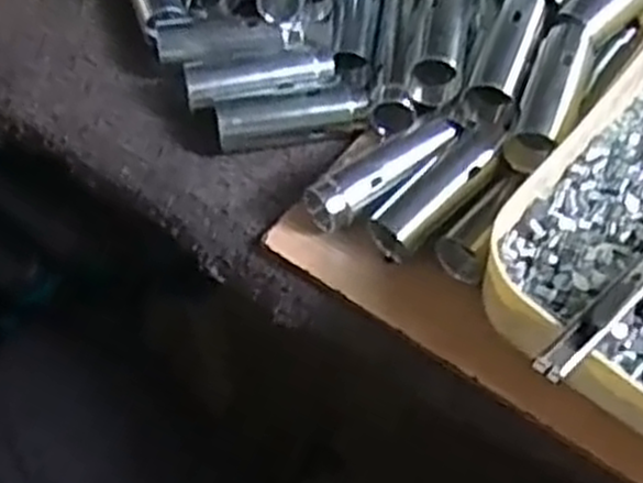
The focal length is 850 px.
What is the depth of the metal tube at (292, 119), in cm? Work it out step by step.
Endpoints: (216, 131), (370, 106)
Physical span ≈ 7.1 cm
Span in the image = √((370 − 216)² + (131 − 106)²) = 156 px
Distance = focal length × physical span / span in the image = 850 × 7.1 / 156 = 38.7 cm
